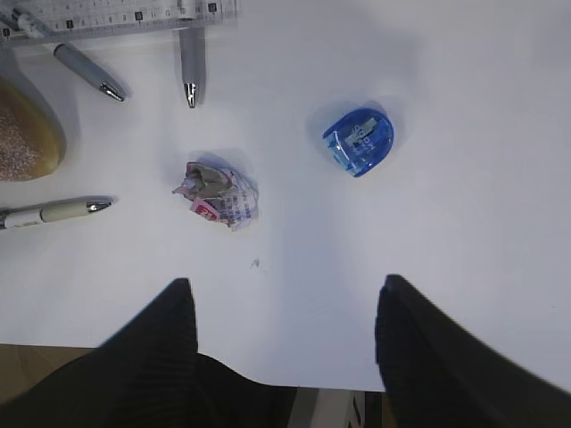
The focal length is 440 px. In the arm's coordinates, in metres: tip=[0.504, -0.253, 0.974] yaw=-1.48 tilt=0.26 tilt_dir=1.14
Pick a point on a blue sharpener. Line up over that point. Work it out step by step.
Blue sharpener: pixel (359, 140)
Where the gripper would land: (336, 162)
Error right in the picture: about 0.013 m
Error up in the picture: about 0.014 m
Picture right, in the arm's axes = (cos(yaw), sin(yaw)) = (cos(-1.48), sin(-1.48)) = (0.091, -0.996)
Picture up, in the arm's axes = (-sin(yaw), cos(yaw)) = (0.996, 0.091)
Move = error right * picture right + error up * picture up = 0.013 * (0.091, -0.996) + 0.014 * (0.996, 0.091) = (0.015, -0.012) m
Goal = tip + move = (0.504, -0.253) + (0.015, -0.012) = (0.519, -0.265) m
Distance to move = sqrt(0.015^2 + (-0.012)^2) = 0.019 m
Lined up before the move (within 0.02 m)? 0.019 < 0.02, so yes
